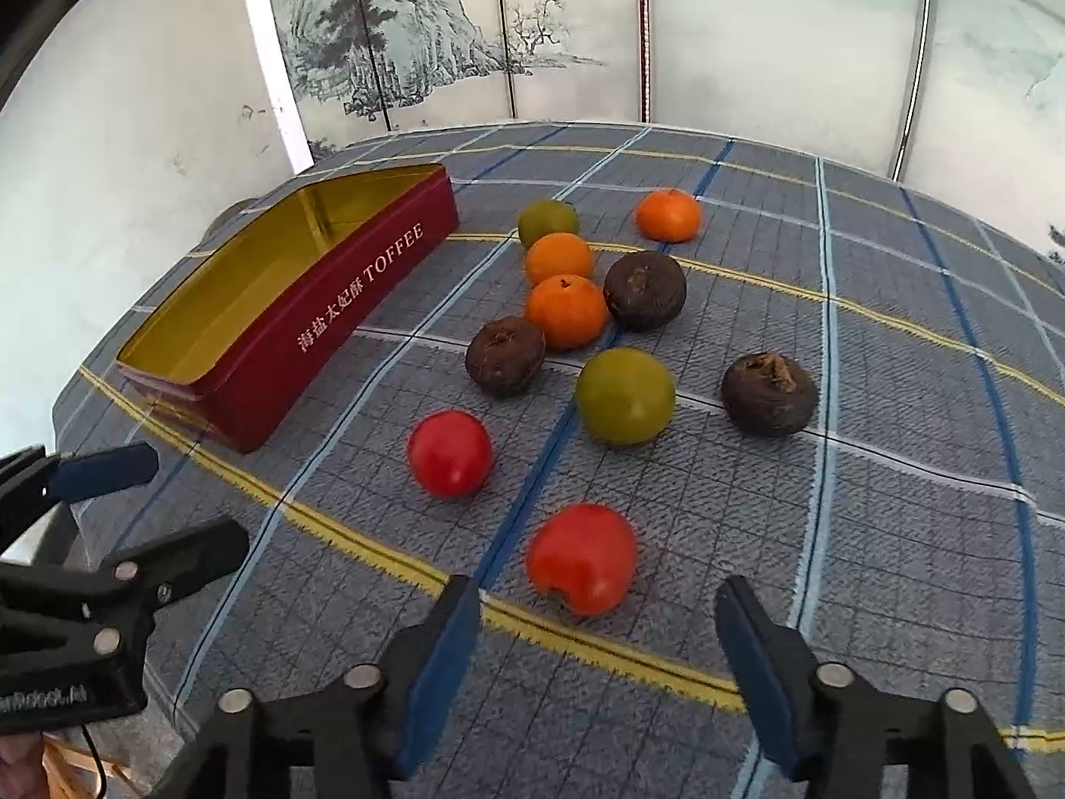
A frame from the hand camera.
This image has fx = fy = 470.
- the green round fruit at 622,392 grip opening: 0.035 meters.
- estimated width of the red fruit at 581,556: 0.031 meters.
- the red fruit at 581,556 distance from lens: 0.126 meters.
